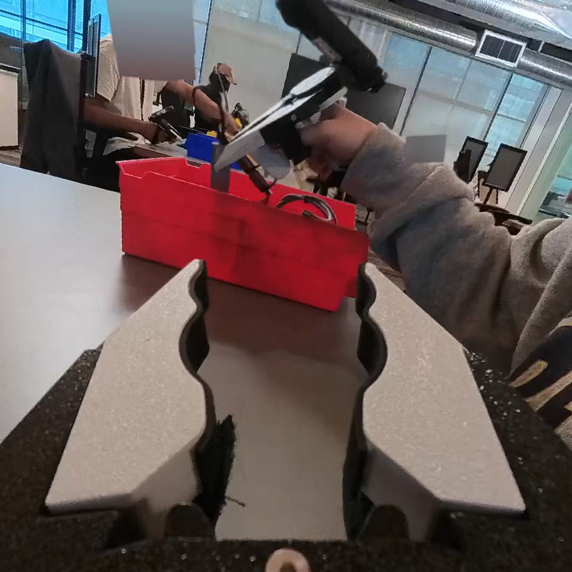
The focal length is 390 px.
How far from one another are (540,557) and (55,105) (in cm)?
230.4

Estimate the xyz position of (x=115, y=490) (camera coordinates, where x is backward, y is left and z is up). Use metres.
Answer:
(-0.061, 0.028, -0.033)

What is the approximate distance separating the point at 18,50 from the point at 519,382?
5936mm

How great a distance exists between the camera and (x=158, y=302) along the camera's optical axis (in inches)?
4.28

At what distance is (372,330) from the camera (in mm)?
100

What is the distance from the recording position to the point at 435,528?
62 millimetres

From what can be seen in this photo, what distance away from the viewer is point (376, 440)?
0.07 meters

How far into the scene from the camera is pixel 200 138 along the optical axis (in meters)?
1.88

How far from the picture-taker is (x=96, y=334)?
0.987ft

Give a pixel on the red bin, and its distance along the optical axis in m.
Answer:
[236, 241], 0.436 m

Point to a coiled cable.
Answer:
[309, 206]

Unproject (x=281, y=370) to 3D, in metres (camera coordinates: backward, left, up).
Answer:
(-0.323, 0.004, -0.072)

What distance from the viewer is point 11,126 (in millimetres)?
4013

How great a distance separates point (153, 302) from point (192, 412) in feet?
0.14

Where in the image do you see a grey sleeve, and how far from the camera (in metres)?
[448, 241], 0.426 metres

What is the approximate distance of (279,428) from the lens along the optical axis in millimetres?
256
